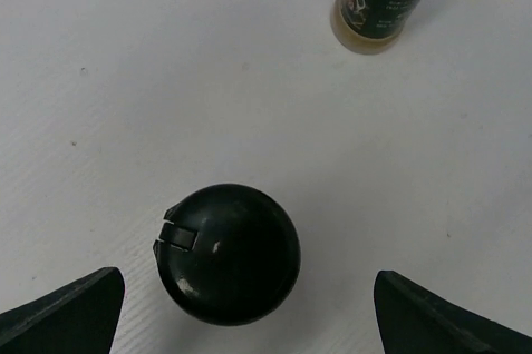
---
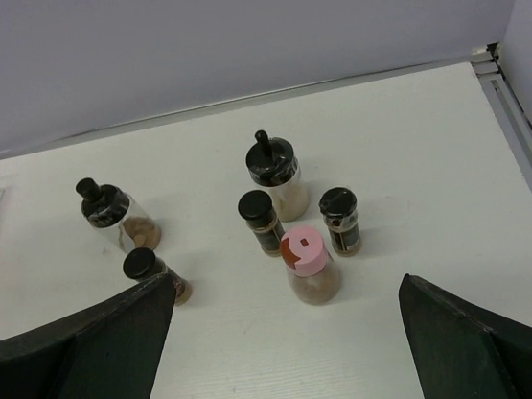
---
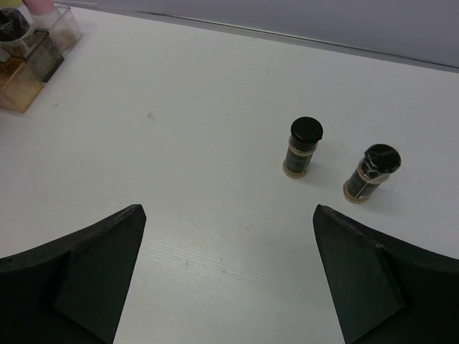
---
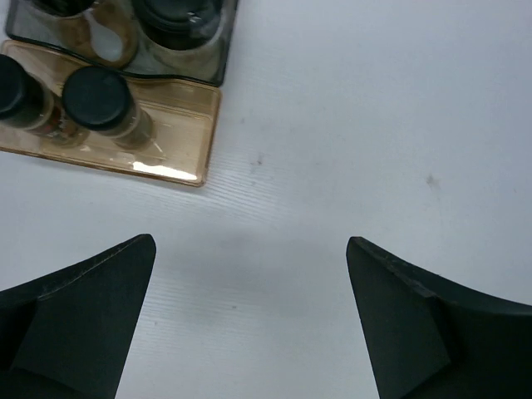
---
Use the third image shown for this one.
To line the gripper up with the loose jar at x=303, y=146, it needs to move ten centimetres right.
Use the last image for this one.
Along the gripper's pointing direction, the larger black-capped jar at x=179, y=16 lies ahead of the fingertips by fourteen centimetres.
